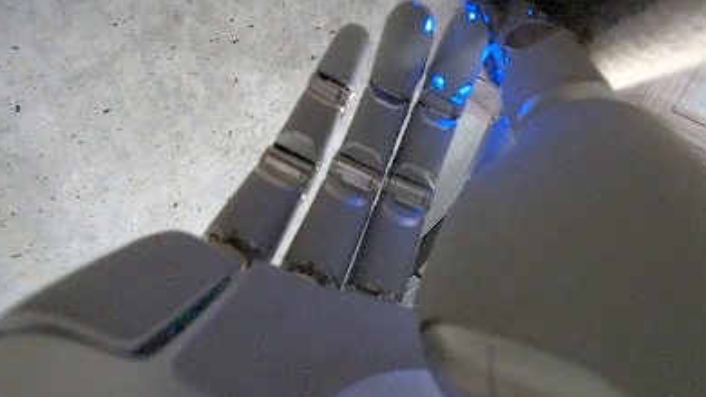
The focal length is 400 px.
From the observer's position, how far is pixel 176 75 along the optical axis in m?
0.58

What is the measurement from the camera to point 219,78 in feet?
2.05

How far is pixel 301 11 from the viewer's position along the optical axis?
66.1 centimetres

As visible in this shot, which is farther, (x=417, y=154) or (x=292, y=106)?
(x=292, y=106)

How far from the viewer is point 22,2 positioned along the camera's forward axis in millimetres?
441

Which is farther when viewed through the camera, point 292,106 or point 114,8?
point 292,106

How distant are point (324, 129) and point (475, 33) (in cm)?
5.4

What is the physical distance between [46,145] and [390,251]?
1.811 ft

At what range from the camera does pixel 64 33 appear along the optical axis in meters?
0.47

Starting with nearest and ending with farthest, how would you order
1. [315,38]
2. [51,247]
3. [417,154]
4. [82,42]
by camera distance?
[417,154] → [82,42] → [51,247] → [315,38]

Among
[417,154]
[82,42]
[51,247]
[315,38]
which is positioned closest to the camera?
[417,154]

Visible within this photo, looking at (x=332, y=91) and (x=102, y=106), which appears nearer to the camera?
(x=332, y=91)

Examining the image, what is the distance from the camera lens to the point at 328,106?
132mm

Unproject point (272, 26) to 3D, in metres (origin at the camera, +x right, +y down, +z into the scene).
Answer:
(-0.119, -0.245, 0.640)

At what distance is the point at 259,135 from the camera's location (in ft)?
2.41

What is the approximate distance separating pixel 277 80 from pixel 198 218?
0.26 m

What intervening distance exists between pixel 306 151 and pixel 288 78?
620mm

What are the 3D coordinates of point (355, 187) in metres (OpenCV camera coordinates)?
(0.002, -0.003, 0.119)

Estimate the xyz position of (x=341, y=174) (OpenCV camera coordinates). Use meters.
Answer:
(-0.003, -0.006, 0.121)

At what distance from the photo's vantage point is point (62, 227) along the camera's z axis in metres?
0.59

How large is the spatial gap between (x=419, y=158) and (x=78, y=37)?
50.6 cm

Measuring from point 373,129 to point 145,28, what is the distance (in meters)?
0.50

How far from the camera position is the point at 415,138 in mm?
121
